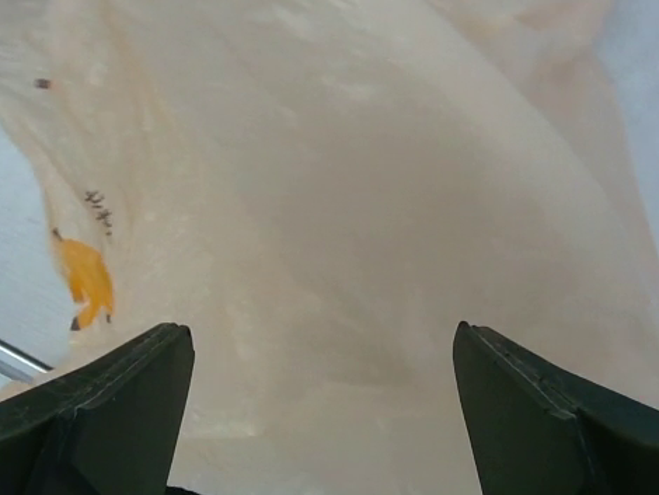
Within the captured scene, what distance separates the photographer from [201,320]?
0.912 feet

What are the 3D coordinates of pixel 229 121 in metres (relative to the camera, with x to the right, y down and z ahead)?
(-0.050, -0.063, 0.278)

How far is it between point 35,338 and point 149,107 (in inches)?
6.36

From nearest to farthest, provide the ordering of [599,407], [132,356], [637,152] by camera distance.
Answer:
[599,407], [132,356], [637,152]

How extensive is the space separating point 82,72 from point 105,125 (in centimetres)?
3.0

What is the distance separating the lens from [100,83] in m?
0.292

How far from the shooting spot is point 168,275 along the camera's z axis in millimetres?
281

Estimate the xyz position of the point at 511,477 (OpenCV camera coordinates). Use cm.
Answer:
(3.5, 4.4, 10.5)

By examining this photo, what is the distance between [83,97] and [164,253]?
0.096 meters

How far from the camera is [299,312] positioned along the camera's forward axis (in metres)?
0.280

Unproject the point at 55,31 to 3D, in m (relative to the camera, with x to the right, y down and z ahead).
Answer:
(-0.144, -0.113, 0.287)

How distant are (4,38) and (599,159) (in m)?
0.320

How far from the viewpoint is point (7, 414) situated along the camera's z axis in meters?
0.082

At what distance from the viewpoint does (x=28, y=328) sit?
1.086 feet

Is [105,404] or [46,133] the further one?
[46,133]

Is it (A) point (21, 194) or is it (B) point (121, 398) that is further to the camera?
(A) point (21, 194)

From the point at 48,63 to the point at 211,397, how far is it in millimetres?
196

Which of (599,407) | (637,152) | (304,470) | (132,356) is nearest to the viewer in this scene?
(599,407)

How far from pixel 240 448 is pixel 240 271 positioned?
0.088m

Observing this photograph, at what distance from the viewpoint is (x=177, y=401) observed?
135mm

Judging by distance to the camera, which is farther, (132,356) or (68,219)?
(68,219)

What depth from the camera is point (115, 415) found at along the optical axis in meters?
0.096

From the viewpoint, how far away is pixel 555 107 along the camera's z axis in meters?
0.287
